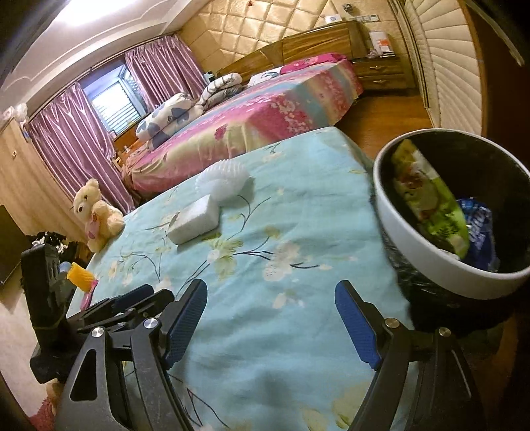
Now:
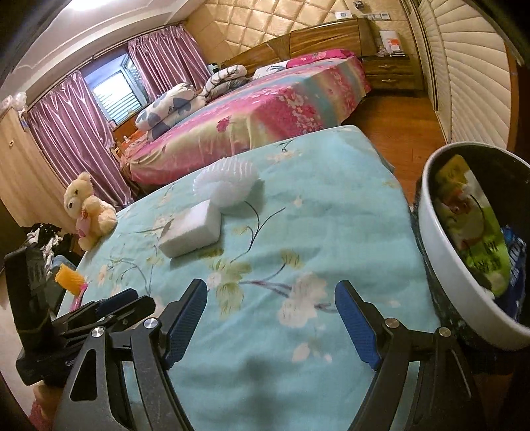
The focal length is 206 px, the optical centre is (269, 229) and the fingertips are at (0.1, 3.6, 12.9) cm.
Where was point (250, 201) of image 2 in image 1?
[242, 194]
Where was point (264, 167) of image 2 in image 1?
[255, 167]
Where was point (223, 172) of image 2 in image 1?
[220, 171]
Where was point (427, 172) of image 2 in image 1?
[381, 158]
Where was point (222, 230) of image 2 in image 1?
[220, 219]
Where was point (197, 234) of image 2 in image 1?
[199, 222]
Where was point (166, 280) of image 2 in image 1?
[173, 262]
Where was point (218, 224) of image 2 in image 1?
[216, 214]
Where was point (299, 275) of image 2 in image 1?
[278, 243]
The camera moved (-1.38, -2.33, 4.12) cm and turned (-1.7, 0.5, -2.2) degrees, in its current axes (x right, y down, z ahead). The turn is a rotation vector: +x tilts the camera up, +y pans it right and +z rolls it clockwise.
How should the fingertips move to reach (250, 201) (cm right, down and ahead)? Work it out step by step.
In image 1: (242, 194)
Lens distortion: small
With the camera's turn undone = (242, 194) rotated by (1.7, -0.5, 2.2) degrees = (242, 187)
Disparity in y = 187 - 201 = -14 px
Pixels from centre = 187 - 229 = -42 px
Depth = (focal length * move down - pixels from centre * move ahead) / disparity = (206 * (-2.33) - (-42) * 4.12) / (-14) = (-479.98 - (-173.04)) / (-14) = -306.94 / (-14) = 21.9 cm
Right of the camera = (x - centre x) * depth / focal length = (250 - 269) * 21.9 / 206 = -2.0 cm
Down from the camera = (y - centre y) * depth / focal length = (201 - 229) * 21.9 / 206 = -3.0 cm
Offset = (right, down, depth) - fingertips = (-2.0, -3.0, 21.9) - (0.1, 3.6, 12.9) = (-2.1, -6.6, 9.0) cm
Between the fingers? no
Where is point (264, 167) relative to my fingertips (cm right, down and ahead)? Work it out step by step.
In image 1: (255, 167)
Lens distortion: small
With the camera's turn undone = (255, 167) rotated by (1.7, -0.5, 2.2) degrees = (256, 160)
Disparity in x = 256 - 264 = -8 px, too small to triangulate
Estimated depth ~ 25.0 cm
Right of the camera ~ -0.6 cm
Down from the camera ~ -7.7 cm
Offset = (right, down, depth) - fingertips = (-0.6, -7.7, 25.0) - (0.1, 3.6, 12.9) = (-0.7, -11.3, 12.1) cm
Between the fingers? no
